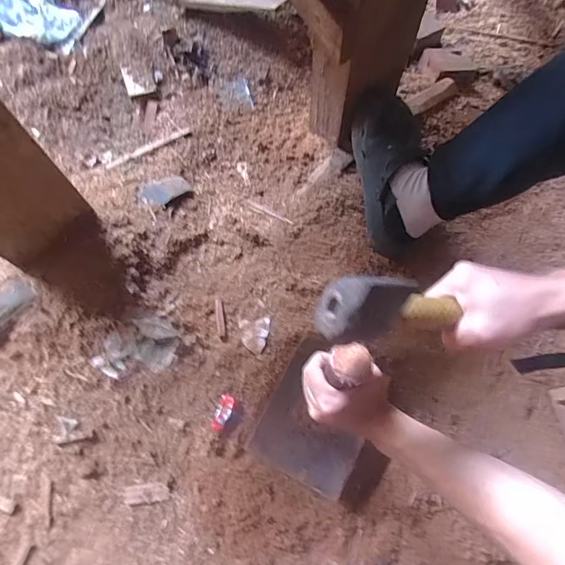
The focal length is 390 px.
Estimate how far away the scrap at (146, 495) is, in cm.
55.1
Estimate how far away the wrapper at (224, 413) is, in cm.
56.5
